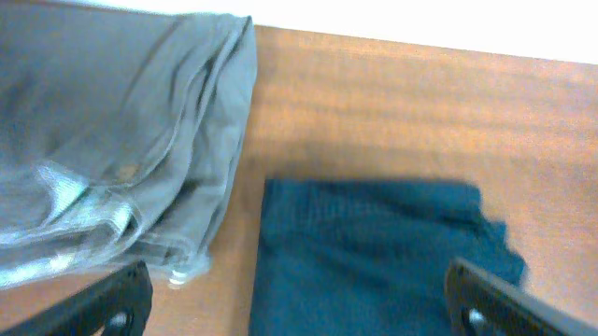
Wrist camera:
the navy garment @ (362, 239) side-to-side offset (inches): right 2.3
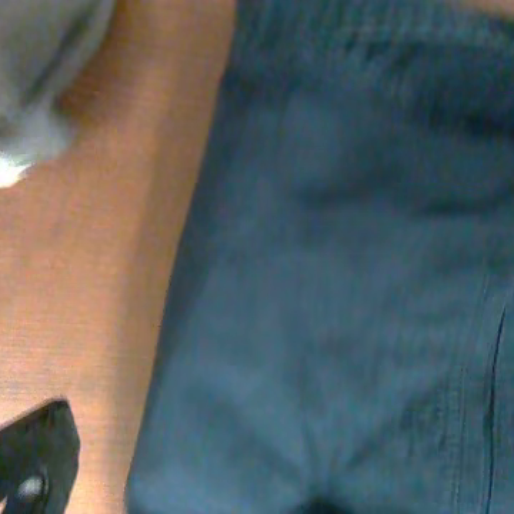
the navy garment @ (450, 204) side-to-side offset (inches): right 2.7
